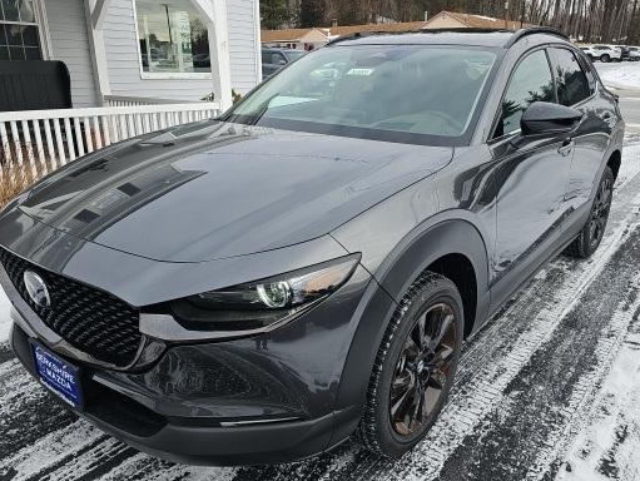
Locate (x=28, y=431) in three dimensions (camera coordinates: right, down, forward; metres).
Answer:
(-1.26, 0.83, 2.39)

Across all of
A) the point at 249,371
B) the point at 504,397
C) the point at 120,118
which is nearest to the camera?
the point at 249,371

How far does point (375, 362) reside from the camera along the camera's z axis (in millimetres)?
1874

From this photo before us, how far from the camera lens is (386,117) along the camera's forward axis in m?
2.70

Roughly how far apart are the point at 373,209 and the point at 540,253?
1661mm

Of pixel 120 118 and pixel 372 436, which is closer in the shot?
pixel 372 436

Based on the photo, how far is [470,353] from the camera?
3.00 metres

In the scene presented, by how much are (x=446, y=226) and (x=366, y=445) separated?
879 mm

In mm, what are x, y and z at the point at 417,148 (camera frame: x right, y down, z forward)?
(414, -388, 2356)

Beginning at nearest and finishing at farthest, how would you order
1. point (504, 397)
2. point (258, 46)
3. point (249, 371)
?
point (249, 371) → point (504, 397) → point (258, 46)

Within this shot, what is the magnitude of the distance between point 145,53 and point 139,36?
30 cm

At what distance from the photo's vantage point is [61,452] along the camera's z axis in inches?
88.9

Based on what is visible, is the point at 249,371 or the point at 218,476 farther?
the point at 218,476

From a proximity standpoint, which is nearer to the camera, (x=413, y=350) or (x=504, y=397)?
(x=413, y=350)

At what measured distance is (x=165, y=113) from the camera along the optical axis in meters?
7.26

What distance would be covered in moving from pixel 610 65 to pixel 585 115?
44.0 metres

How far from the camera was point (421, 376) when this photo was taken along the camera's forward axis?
2.21 m

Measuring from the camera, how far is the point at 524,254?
2858 millimetres

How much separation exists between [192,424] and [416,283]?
92 cm

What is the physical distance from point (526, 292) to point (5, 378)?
3.19m

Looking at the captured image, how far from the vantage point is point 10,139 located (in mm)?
7071

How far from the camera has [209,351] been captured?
1.57 m

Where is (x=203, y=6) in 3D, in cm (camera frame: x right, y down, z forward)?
(-158, -317, 770)
